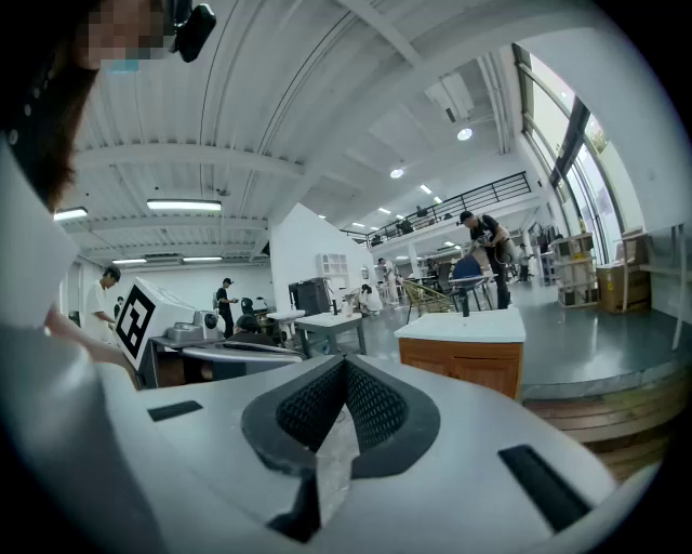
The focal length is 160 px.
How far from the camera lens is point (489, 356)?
0.484m

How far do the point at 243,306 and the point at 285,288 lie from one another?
1.036 m

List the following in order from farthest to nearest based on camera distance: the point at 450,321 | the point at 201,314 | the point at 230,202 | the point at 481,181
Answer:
the point at 481,181 > the point at 230,202 > the point at 450,321 > the point at 201,314

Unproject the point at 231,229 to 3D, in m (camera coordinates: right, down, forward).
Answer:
(-2.796, -1.137, 3.506)

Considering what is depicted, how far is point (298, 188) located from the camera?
89.30 inches

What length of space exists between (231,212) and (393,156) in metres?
5.186

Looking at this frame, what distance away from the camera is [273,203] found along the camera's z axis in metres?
2.910

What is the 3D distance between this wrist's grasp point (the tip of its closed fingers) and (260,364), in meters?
0.063

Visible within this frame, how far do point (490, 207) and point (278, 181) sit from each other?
6.213 m

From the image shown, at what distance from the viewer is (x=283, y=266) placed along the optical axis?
3.278 metres

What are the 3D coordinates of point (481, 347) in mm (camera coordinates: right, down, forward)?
(546, 288, 510)

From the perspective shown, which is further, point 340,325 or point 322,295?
point 322,295

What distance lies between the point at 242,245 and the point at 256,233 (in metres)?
0.828

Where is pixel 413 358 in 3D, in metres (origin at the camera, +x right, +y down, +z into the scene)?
(0.355, 0.429, 0.758)

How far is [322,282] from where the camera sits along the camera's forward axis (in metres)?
3.224

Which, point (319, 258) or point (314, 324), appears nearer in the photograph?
point (314, 324)

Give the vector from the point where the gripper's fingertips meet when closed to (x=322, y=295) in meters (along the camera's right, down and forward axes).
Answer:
(-0.430, 0.342, 3.070)

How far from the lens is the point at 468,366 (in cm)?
54.7

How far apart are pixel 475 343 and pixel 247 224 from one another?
13.474 ft

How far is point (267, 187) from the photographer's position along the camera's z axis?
2.388 m

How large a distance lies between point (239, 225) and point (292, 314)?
2.360 m

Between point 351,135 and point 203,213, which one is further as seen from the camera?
point 203,213

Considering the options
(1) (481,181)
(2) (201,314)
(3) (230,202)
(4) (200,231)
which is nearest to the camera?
(2) (201,314)

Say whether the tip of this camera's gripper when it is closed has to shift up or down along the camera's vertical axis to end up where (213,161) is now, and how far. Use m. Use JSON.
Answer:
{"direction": "up", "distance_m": 1.393}

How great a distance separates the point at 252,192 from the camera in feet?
7.836

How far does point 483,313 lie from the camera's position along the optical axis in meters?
0.773

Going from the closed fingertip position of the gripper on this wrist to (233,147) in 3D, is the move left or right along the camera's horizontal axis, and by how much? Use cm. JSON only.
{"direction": "left", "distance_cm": 120.9}
